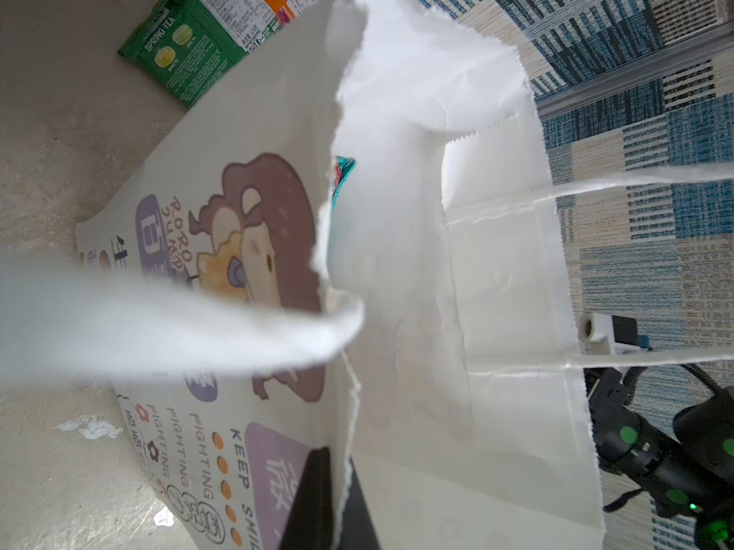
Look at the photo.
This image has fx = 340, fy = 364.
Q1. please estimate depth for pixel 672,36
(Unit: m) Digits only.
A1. 0.643

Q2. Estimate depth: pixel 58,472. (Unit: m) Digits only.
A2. 0.219

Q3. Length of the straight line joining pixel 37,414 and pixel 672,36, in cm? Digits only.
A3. 97.9

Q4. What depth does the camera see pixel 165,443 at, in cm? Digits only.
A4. 18.0

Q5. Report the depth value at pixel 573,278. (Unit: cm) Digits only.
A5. 77.9

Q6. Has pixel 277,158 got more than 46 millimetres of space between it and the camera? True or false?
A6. true

